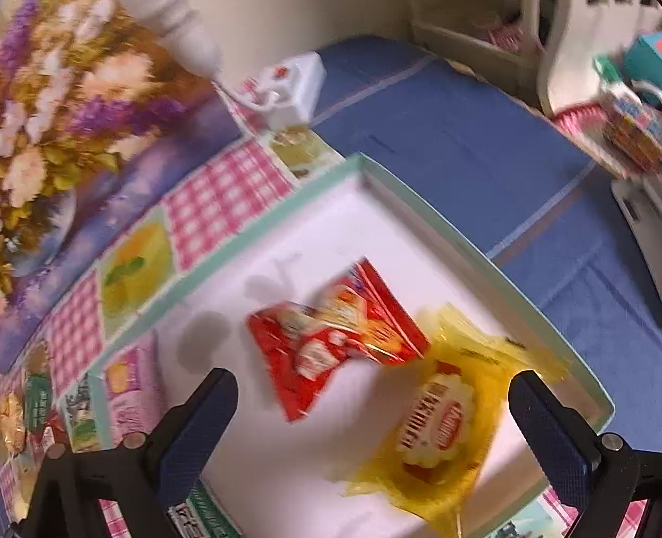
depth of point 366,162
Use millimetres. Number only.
224

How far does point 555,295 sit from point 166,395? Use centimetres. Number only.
28.3

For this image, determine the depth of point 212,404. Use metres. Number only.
0.087

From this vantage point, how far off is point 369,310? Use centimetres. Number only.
16.7

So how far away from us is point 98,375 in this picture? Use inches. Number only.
8.6

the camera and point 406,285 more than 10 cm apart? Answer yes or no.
yes

